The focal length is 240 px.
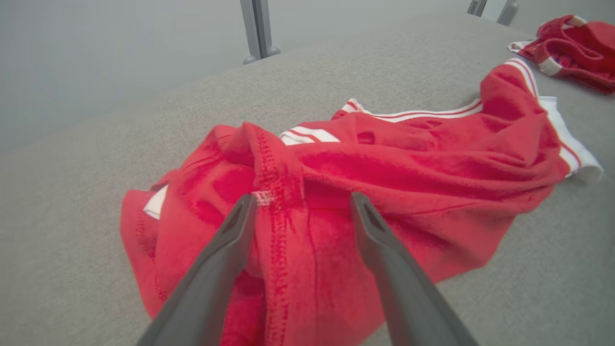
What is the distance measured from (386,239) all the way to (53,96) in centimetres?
66.2

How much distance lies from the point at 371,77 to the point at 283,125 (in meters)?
0.14

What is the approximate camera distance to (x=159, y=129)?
249 mm

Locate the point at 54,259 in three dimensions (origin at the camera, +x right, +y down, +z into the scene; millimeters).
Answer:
(-185, 56, 163)

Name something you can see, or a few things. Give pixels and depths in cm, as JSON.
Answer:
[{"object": "small white tag", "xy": [264, 197], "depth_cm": 10.6}]

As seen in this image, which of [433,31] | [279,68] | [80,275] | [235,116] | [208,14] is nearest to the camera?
[80,275]

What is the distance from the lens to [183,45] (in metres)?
0.51

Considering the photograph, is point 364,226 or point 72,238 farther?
point 72,238

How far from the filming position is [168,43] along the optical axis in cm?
49.5

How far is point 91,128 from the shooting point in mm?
262

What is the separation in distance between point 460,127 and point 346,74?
0.16 meters

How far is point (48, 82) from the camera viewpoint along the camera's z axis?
0.42m

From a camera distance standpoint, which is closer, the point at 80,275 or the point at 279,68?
the point at 80,275

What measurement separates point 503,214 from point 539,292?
0.231 feet

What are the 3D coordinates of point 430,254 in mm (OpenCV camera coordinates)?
(70, 41, 132)

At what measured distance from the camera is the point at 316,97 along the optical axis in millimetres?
268

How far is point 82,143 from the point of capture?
0.24 m

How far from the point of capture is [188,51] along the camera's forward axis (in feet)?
1.73
